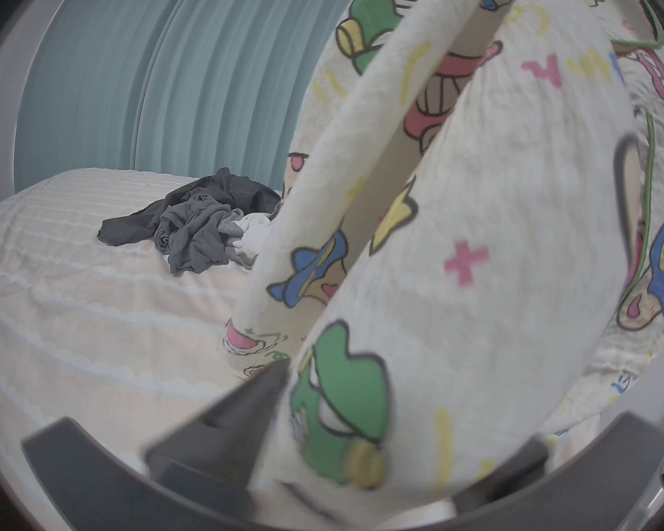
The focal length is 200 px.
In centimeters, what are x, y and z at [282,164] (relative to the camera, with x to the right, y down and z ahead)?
(-35.5, -70.1, 130.7)

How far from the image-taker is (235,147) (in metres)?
1.136

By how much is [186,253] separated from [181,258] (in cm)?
1.3

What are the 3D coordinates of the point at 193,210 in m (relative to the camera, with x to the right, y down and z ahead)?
(-0.247, -0.096, 0.314)

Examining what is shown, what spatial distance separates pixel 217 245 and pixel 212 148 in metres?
1.200

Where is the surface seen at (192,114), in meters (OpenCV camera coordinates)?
(-0.896, -0.933, 0.933)

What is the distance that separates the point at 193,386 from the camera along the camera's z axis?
151mm

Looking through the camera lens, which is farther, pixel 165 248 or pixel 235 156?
pixel 235 156

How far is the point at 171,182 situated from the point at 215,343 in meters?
0.913

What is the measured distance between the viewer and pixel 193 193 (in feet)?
1.267

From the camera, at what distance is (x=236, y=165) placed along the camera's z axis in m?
1.198

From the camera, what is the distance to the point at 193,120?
3.131 ft

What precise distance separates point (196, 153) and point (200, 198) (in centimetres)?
111.7

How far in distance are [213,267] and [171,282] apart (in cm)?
7.8

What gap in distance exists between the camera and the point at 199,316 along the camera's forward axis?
0.220 metres

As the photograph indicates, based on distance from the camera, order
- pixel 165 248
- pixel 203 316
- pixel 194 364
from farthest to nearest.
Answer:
pixel 165 248
pixel 203 316
pixel 194 364

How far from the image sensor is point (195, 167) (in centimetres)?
111.1

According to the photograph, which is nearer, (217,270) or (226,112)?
(217,270)

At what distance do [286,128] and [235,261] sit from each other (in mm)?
1235

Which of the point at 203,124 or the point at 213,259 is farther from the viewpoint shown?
the point at 203,124

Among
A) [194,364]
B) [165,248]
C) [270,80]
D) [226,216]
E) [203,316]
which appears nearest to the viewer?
[194,364]

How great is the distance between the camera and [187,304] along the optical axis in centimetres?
23.0

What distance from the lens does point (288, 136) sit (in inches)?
47.75
